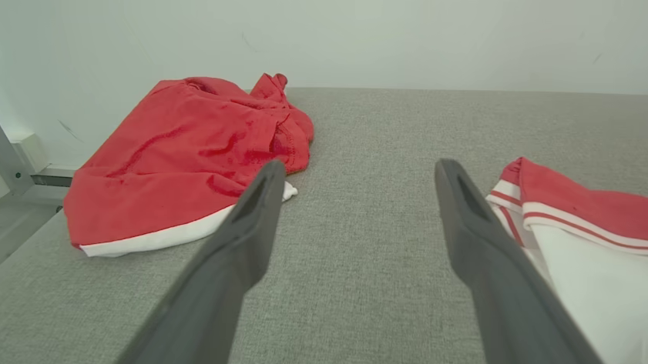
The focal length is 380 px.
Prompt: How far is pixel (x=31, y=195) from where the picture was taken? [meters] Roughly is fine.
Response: 0.84 meters from the camera.

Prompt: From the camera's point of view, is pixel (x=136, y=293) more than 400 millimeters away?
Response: no

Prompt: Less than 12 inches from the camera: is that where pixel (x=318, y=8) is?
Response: no

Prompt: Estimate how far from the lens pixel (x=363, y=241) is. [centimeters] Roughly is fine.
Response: Pixel (x=363, y=241) sits about 25 centimeters away.

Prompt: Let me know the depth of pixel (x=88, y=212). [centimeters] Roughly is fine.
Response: Roughly 28 centimeters from the viewpoint.

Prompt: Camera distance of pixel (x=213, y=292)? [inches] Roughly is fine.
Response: Roughly 3 inches.

